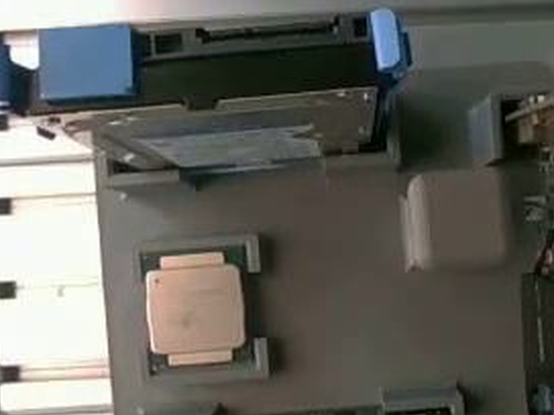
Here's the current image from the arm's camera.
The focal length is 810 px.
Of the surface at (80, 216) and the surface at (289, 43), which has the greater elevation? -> It's the surface at (289, 43).
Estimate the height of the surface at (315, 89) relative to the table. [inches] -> Its height is 6.1 inches.
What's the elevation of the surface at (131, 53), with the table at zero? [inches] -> Its height is 6.3 inches.
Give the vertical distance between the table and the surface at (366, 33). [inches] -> Its height is 6.1 inches.
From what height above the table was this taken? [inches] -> The camera is at 15.0 inches.
